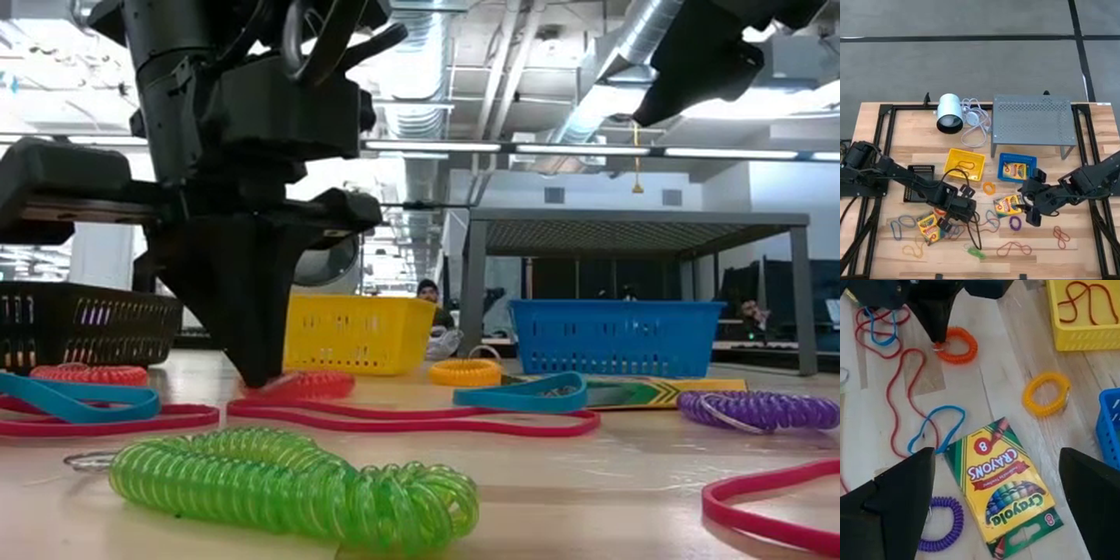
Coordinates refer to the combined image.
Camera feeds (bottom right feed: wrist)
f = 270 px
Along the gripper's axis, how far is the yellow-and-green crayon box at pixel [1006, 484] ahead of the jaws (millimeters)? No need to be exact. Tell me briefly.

115 mm along the approach axis.

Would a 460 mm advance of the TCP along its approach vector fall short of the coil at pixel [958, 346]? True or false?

False

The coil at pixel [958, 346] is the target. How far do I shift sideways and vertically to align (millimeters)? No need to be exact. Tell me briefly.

Correction is 26 mm to the left and 15 mm up.

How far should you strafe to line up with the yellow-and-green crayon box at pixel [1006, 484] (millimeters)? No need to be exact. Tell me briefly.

Maybe 22 mm to the right.

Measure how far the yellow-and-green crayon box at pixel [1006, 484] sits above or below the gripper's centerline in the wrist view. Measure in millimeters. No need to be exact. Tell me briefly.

Approximately 96 mm down.

